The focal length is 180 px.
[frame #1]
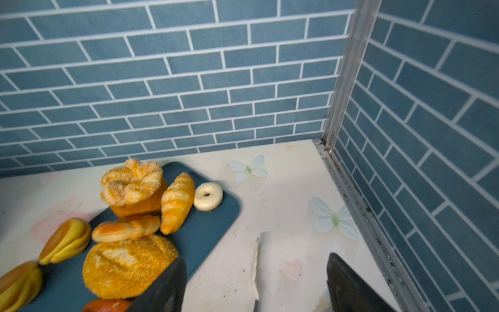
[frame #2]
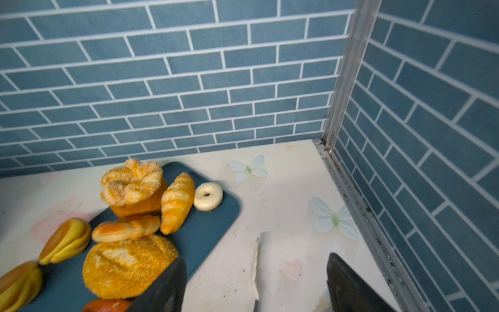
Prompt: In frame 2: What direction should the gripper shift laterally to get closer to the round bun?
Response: Left.

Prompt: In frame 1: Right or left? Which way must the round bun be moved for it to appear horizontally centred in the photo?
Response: Right.

